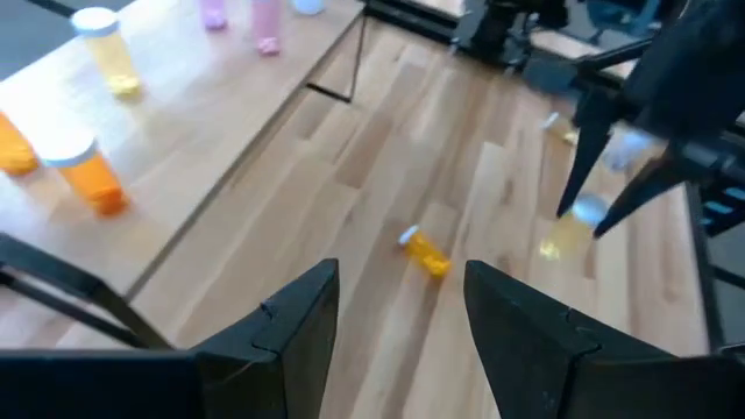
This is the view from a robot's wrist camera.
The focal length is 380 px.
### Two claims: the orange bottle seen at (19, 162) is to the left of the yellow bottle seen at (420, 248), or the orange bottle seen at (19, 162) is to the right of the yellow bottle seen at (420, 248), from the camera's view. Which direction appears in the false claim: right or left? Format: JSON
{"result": "right"}

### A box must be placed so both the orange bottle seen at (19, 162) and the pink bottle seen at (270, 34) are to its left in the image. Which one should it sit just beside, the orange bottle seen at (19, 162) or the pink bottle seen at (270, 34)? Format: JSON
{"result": "the pink bottle"}

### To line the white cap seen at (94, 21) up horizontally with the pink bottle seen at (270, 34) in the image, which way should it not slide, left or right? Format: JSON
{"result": "left"}

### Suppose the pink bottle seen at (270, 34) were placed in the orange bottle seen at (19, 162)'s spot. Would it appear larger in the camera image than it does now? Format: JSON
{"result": "yes"}

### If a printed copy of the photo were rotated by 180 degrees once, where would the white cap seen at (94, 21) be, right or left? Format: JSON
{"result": "right"}

